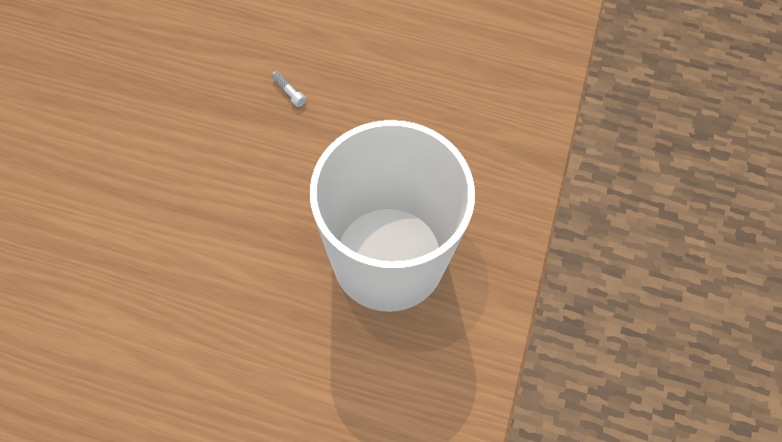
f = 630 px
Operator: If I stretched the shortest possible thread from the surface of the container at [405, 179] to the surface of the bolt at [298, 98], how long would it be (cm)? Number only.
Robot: 7.6
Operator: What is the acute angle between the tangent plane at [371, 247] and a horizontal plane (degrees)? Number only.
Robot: 0
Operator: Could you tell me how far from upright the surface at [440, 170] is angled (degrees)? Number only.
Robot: 3
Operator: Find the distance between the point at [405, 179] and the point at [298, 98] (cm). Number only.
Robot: 9.3
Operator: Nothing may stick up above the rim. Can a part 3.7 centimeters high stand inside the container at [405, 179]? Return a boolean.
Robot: true
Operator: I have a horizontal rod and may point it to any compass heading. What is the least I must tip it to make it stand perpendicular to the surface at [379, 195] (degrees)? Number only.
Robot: 3
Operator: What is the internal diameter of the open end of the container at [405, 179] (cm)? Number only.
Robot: 6.2
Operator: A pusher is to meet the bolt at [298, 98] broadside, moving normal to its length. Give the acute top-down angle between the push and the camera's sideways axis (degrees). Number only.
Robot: 44
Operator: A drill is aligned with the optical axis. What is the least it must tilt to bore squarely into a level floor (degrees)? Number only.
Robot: 24
